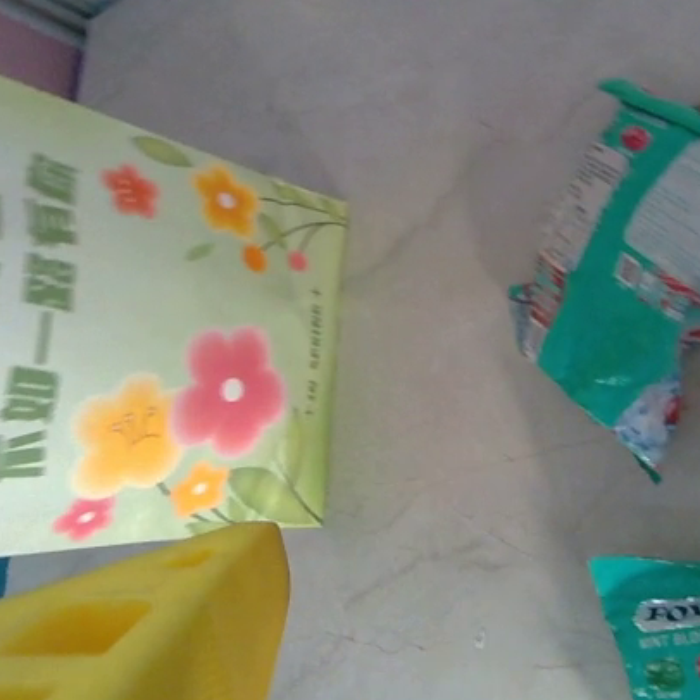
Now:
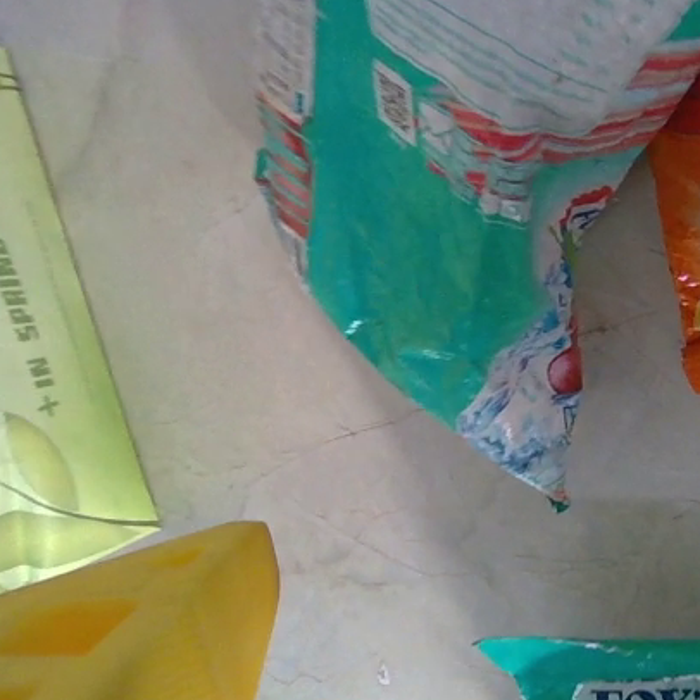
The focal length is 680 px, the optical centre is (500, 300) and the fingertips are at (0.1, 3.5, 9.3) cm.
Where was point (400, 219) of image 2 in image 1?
[614, 319]
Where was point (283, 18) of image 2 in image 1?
[572, 227]
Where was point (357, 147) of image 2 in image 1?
[596, 287]
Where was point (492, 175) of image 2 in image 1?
[674, 301]
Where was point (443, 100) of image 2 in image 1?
[656, 271]
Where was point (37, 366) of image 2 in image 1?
[311, 385]
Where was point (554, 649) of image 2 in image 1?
[634, 569]
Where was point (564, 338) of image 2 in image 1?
[677, 389]
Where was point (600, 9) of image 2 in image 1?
out of view
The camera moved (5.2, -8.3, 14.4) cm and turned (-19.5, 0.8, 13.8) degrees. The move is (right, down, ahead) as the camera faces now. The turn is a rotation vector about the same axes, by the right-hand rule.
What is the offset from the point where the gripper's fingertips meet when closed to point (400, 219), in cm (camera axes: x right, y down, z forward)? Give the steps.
In image 1: (614, 319)
Lens distortion: small
With the camera's turn undone = (614, 319) rotated by (19.5, -0.8, -13.8) degrees = (583, 54)
Shift in x = 583 - 400 = 183 px
Pixels from centre = 583 - 500 = 83 px
Depth = (focal length * move right - pixels from centre * move ahead) / shift = (680 * 5.2 - 83 * 14.4) / 183 = (3536 - 1195.2) / 183 = 2340.8 / 183 = 12.8 cm
Right of the camera = (x - centre x) * depth / focal length = (400 - 500) * 12.8 / 680 = -1.9 cm
Down from the camera = (y - centre y) * depth / focal length = (219 - 300) * 12.8 / 680 = -1.5 cm
From the fingertips = (right, down, depth) - fingertips = (-1.9, -1.5, 12.8) - (0.1, 3.5, 9.3) = (-2.0, -5.0, 3.5) cm
Between the fingers? no
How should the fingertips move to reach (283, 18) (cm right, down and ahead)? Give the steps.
In image 1: (572, 227)
Lens distortion: small
With the camera's turn undone = (572, 227) rotated by (19.5, -0.8, -13.8) degrees = (518, -40)
Shift in x = 518 - 283 = 235 px
Pixels from centre = 518 - 500 = 18 px
Depth = (focal length * move right - pixels from centre * move ahead) / shift = (680 * 5.2 - 18 * 14.4) / 235 = (3536 - 259.2) / 235 = 3276.8 / 235 = 13.9 cm
Right of the camera = (x - centre x) * depth / focal length = (283 - 500) * 13.9 / 680 = -4.4 cm
Down from the camera = (y - centre y) * depth / focal length = (18 - 300) * 13.9 / 680 = -5.8 cm
From the fingertips = (right, down, depth) - fingertips = (-4.4, -5.8, 13.9) - (0.1, 3.5, 9.3) = (-4.5, -9.3, 4.6) cm
Between the fingers? no
